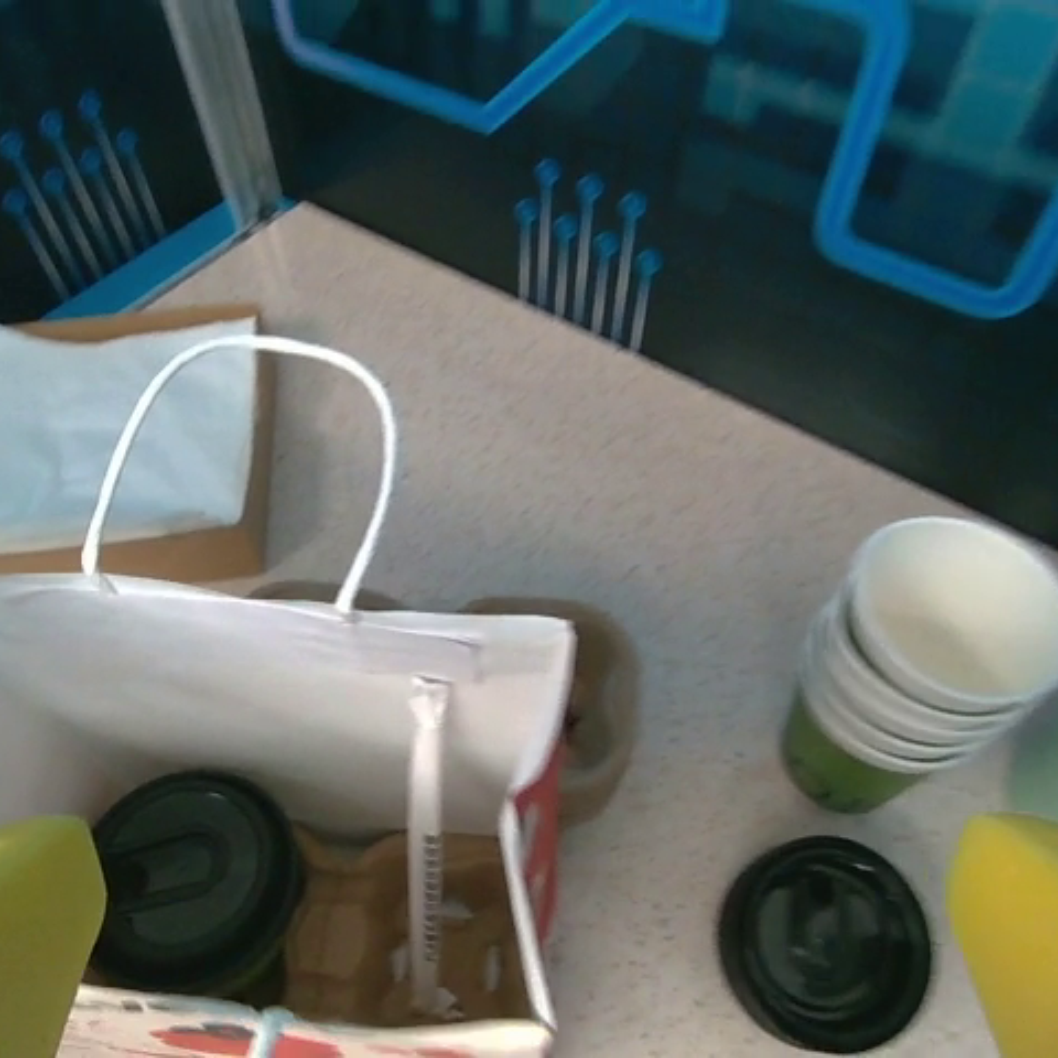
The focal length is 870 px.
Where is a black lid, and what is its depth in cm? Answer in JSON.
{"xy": [825, 942], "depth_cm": 39.8}
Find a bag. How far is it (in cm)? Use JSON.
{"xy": [36, 693], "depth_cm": 32.2}
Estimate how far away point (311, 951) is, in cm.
39.8
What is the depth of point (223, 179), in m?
0.827
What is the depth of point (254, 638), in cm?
27.9
